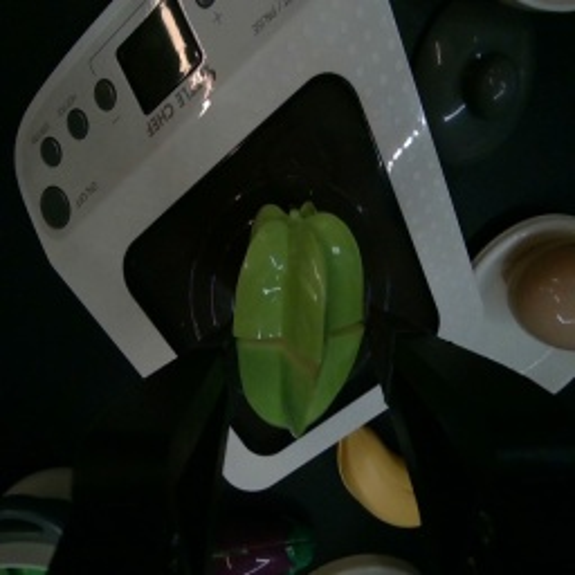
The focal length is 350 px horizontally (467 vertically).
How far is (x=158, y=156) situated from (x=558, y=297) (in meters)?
0.184

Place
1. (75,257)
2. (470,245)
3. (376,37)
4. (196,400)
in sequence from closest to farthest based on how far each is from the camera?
1. (196,400)
2. (376,37)
3. (75,257)
4. (470,245)

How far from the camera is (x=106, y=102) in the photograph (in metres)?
0.132

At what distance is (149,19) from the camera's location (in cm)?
12.5

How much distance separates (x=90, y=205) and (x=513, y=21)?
7.18 inches

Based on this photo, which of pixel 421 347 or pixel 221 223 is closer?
pixel 421 347

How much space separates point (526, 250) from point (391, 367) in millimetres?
111

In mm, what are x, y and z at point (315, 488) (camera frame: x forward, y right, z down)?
(253, 19, 109)

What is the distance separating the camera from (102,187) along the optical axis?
5.44 inches

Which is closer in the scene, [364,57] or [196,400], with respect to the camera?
[196,400]

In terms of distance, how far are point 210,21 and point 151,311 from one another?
9.2 centimetres

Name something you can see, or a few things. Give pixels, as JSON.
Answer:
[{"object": "starfruit", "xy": [299, 311]}]

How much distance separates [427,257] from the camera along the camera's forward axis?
0.157 m

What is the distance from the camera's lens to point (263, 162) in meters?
0.139

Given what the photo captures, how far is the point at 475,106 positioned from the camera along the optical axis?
0.149 m

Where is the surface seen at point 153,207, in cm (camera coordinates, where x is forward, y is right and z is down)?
(14.1, -5.4, -2.4)

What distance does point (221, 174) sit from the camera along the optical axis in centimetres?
13.9

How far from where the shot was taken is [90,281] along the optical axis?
150 millimetres
